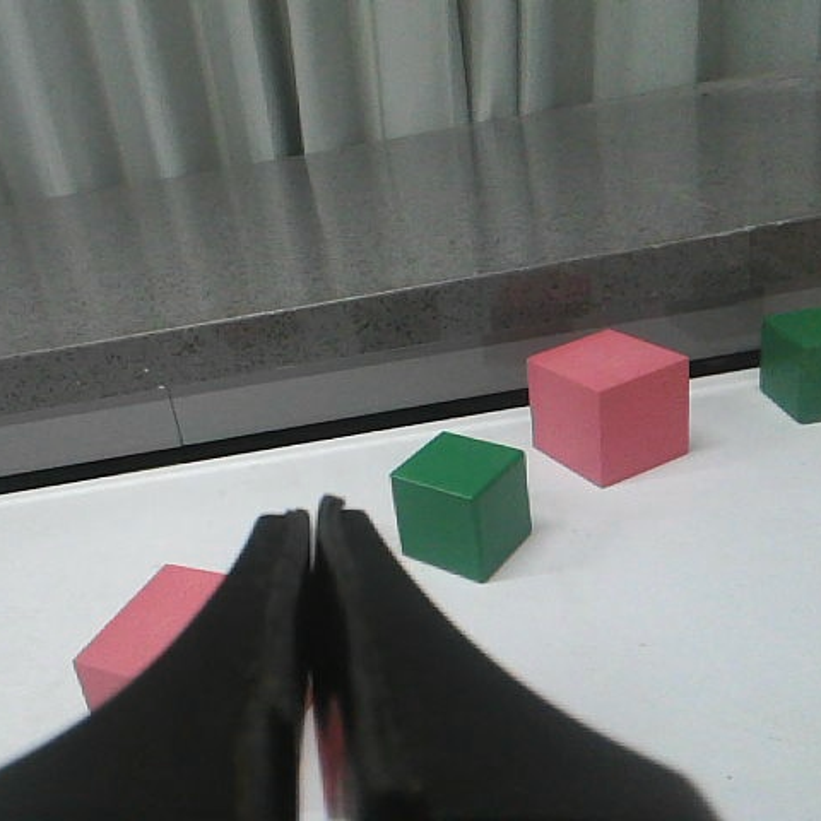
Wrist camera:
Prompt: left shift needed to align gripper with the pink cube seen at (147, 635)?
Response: Yes.

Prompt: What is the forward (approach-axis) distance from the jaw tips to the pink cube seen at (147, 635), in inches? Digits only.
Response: 6.5

